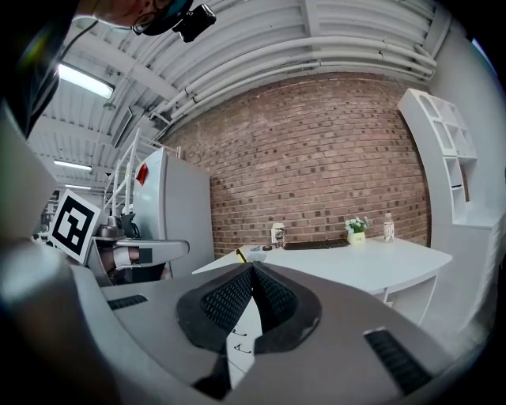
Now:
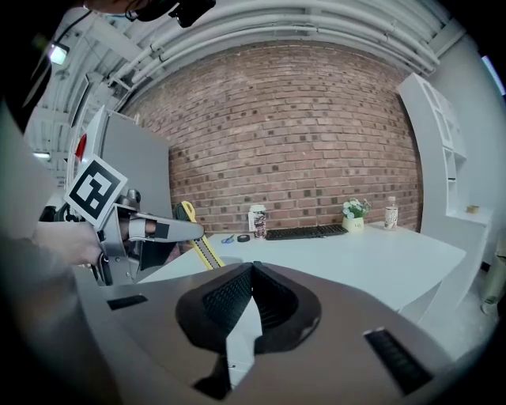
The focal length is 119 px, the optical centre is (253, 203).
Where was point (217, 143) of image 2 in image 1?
[248, 176]
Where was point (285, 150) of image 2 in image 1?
[299, 181]
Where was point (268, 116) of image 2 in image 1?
[285, 154]
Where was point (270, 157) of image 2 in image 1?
[288, 187]
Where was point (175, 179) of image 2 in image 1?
[214, 201]
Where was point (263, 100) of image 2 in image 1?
[281, 140]
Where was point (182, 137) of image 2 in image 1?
[219, 169]
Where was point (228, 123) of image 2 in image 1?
[255, 160]
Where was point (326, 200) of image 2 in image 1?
[333, 219]
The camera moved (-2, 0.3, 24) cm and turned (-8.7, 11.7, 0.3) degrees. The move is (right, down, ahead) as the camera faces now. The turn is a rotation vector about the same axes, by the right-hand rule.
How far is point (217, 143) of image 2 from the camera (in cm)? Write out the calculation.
Match in image 1: (248, 176)
Lens distortion: too large to triangulate
Estimated depth ≈ 75.3 cm
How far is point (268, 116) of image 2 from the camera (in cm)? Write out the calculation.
Match in image 1: (285, 154)
Lens distortion: too large to triangulate
Estimated depth ≈ 68.0 cm
